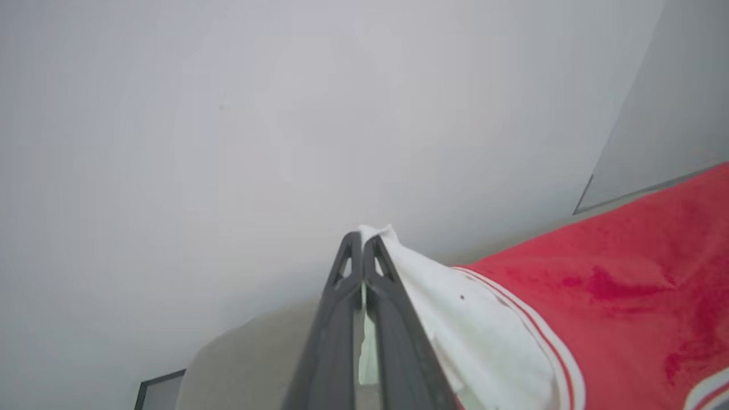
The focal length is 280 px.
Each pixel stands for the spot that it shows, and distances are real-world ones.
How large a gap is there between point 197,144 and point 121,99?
101 mm

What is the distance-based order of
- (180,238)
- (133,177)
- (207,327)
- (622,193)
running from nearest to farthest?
(133,177) < (180,238) < (207,327) < (622,193)

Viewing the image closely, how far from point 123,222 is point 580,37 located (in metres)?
0.818

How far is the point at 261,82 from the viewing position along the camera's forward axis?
376 millimetres

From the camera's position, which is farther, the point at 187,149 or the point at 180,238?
the point at 180,238

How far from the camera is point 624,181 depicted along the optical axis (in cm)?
76.7

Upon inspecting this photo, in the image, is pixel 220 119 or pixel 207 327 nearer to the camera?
pixel 220 119

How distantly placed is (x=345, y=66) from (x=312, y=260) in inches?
15.88

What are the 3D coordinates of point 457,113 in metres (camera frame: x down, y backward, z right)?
(-0.146, -0.486, 0.163)

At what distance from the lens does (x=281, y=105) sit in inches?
15.77

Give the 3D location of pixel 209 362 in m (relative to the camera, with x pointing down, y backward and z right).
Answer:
(0.245, -0.403, -0.228)

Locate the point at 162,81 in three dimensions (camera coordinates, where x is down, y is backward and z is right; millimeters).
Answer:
(-145, -343, -253)

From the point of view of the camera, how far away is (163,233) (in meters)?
0.472

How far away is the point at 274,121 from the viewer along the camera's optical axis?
0.412 meters

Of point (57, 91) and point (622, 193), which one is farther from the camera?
point (622, 193)

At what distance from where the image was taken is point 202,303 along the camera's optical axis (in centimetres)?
57.0

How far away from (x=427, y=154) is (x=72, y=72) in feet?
1.688

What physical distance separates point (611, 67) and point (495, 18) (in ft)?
0.980

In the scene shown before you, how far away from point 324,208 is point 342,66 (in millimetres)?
255

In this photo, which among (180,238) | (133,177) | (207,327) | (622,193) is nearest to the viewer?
(133,177)

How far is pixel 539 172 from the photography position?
641 mm

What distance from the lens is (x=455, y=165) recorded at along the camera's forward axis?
56.1 cm

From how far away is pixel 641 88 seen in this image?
565 millimetres
